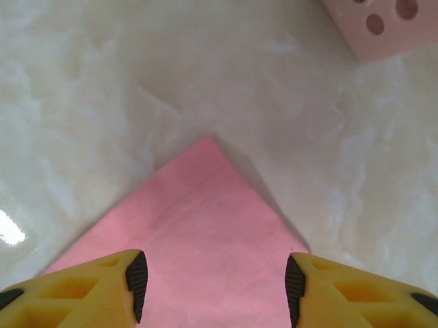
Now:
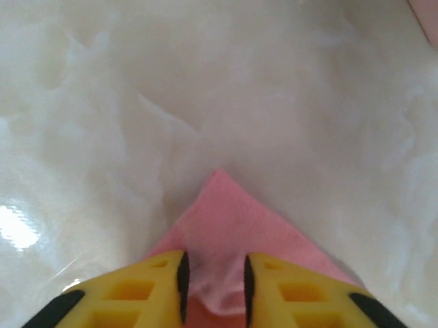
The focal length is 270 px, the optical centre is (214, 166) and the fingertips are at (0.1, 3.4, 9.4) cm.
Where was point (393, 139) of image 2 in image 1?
[329, 123]
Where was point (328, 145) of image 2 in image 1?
[280, 128]
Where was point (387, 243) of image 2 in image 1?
[326, 204]
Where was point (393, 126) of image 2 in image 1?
[328, 113]
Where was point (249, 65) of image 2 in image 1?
[219, 66]
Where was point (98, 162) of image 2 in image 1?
[106, 135]
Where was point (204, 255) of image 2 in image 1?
[175, 204]
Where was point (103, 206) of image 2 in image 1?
[109, 167]
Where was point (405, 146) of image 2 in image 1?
[338, 129]
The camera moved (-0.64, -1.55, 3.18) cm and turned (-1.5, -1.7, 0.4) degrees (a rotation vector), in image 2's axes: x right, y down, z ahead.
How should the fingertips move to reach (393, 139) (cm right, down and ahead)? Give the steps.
Same point in image 1: (329, 123)
Lens distortion: small
Without the rotation = (329, 123) rotated by (1.5, 1.7, -0.4) degrees = (339, 114)
Disparity in x = 339 - 393 = -54 px
Pixels from centre = 339 - 214 = 125 px
Depth = (focal length * move right - pixels from centre * move ahead) / disparity = (270 * (-0.64) - 125 * 3.18) / (-54) = (-172.8 - 397.5) / (-54) = -570.3 / (-54) = 10.6 cm
Right of the camera = (x - centre x) * depth / focal length = (393 - 214) * 10.6 / 270 = 7.0 cm
Down from the camera = (y - centre y) * depth / focal length = (139 - 166) * 10.6 / 270 = -1.1 cm
Offset = (right, down, depth) - fingertips = (7.0, -1.1, 10.6) - (0.1, 3.4, 9.4) = (6.9, -4.5, 1.2) cm
Between the fingers? no
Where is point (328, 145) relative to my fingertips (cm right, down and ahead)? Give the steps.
Same point in image 1: (280, 128)
Lens distortion: small
Without the rotation = (280, 128) rotated by (1.5, 1.7, -0.4) degrees = (289, 120)
Disparity in x = 289 - 328 = -39 px
Pixels from centre = 289 - 214 = 75 px
Depth = (focal length * move right - pixels from centre * move ahead) / disparity = (270 * (-0.64) - 75 * 3.18) / (-39) = (-172.8 - 238.5) / (-39) = -411.3 / (-39) = 10.5 cm
Right of the camera = (x - centre x) * depth / focal length = (328 - 214) * 10.5 / 270 = 4.4 cm
Down from the camera = (y - centre y) * depth / focal length = (145 - 166) * 10.5 / 270 = -0.8 cm
Offset = (right, down, depth) - fingertips = (4.4, -0.8, 10.5) - (0.1, 3.4, 9.4) = (4.3, -4.2, 1.1) cm
Between the fingers? no
